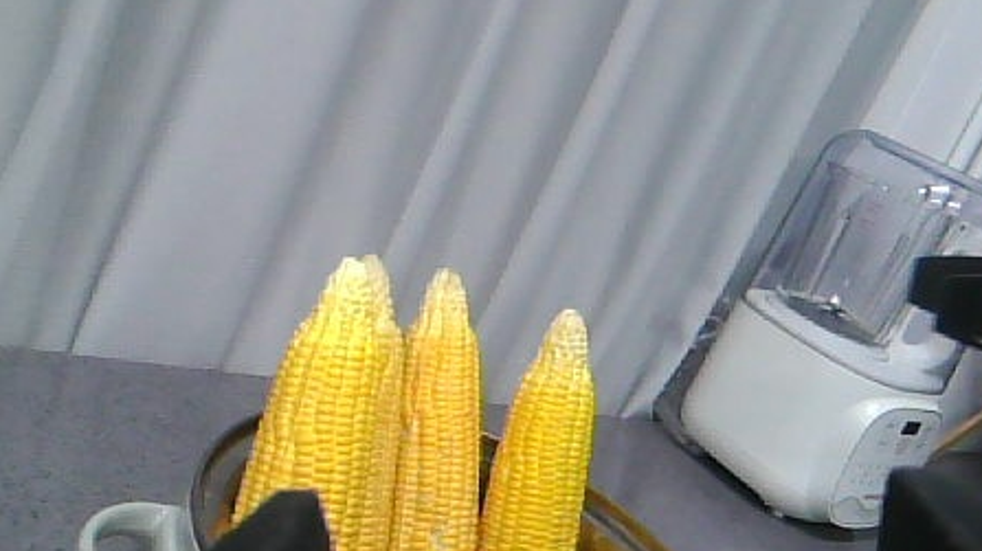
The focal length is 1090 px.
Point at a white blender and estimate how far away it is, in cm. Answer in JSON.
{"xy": [816, 389], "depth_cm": 99.8}
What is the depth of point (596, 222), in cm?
98.4
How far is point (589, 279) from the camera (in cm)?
101.0
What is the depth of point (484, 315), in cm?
93.7
